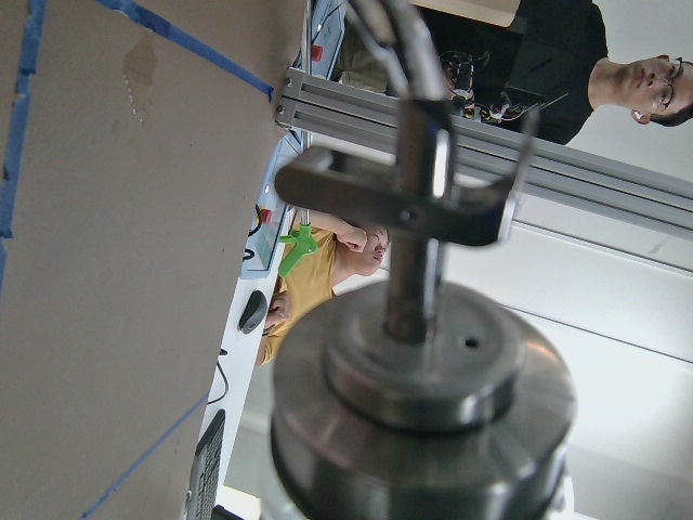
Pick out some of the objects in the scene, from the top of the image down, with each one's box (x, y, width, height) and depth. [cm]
1. blue tape strip: [0, 0, 45, 239]; 22.9 cm
2. aluminum extrusion beam: [277, 69, 416, 171]; 54.6 cm
3. green plastic clamp: [278, 224, 39, 53]; 111.1 cm
4. black computer mouse: [238, 290, 31, 44]; 116.0 cm
5. black keyboard: [187, 410, 38, 110]; 114.0 cm

